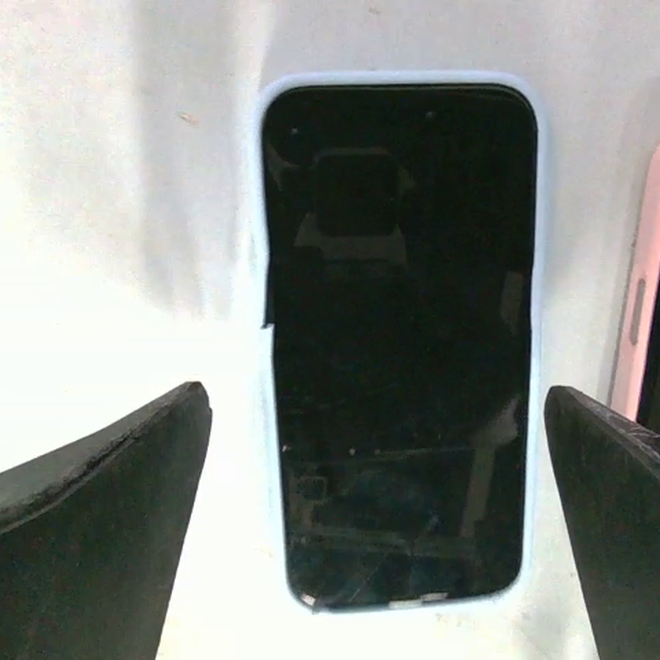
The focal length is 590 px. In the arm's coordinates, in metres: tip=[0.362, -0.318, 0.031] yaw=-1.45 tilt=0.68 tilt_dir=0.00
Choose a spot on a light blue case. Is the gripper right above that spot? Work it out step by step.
Light blue case: at (399, 345)
Spot straight below the gripper: (368, 388)
Offset right in the picture ≈ 0.008 m
Offset up in the picture ≈ 0.011 m
Picture right, in the arm's axes = (cos(yaw), sin(yaw)) = (cos(-1.45), sin(-1.45)) = (0.121, -0.993)
Picture up, in the arm's axes = (-sin(yaw), cos(yaw)) = (0.993, 0.121)
Move = offset right * picture right + offset up * picture up = 0.008 * (0.121, -0.993) + 0.011 * (0.993, 0.121) = (0.012, -0.007) m
New position = tip + move = (0.362, -0.318) + (0.012, -0.007) = (0.374, -0.325) m
Length of the move = sqrt(0.012^2 + (-0.007)^2) = 0.014 m
Lined up (within 0.02 m)? 0.014 < 0.02, so yes
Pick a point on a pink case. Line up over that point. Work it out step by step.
Pink case: at (655, 255)
Spot straight below the gripper: (368, 388)
Offset right in the picture ≈ 0.078 m
Offset up in the picture ≈ 0.036 m
Picture right, in the arm's axes = (cos(yaw), sin(yaw)) = (cos(-1.45), sin(-1.45)) = (0.121, -0.993)
Picture up, in the arm's axes = (-sin(yaw), cos(yaw)) = (0.993, 0.121)
Move = offset right * picture right + offset up * picture up = 0.078 * (0.121, -0.993) + 0.036 * (0.993, 0.121) = (0.045, -0.073) m
New position = tip + move = (0.362, -0.318) + (0.045, -0.073) = (0.407, -0.391) m
Length of the move = sqrt(0.045^2 + (-0.073)^2) = 0.086 m
Lined up before moving (within 0.02 m)? 0.086 >= 0.02, so no
